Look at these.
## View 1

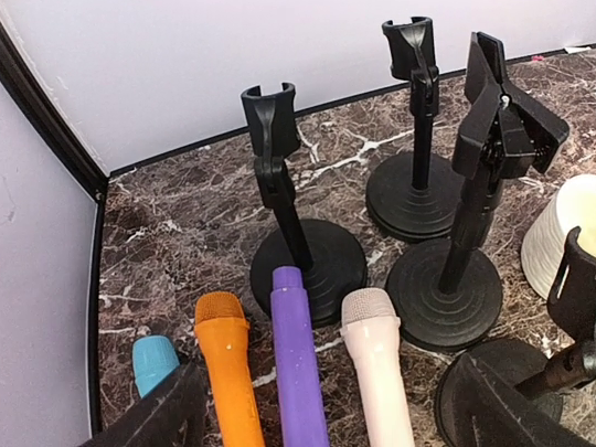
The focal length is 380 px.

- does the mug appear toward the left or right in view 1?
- Right
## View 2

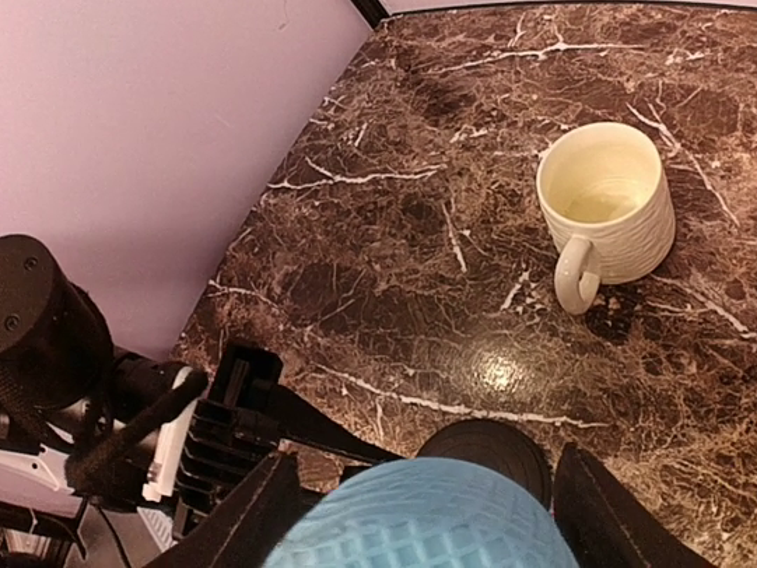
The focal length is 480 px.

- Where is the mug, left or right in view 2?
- Right
